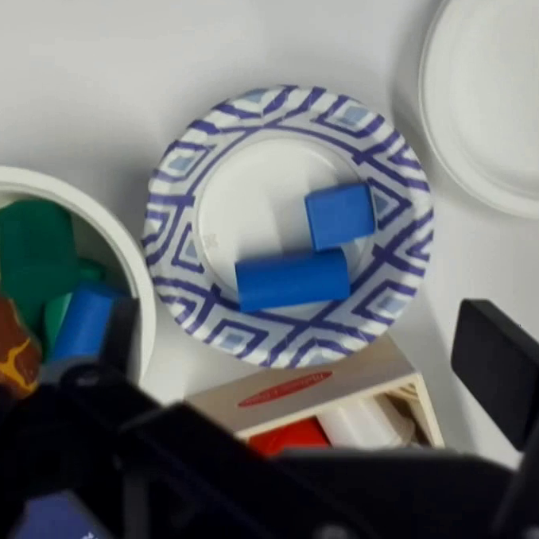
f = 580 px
Width-wise, the square-faced blue block at (339, 206) comes in at 3.6 centimetres.
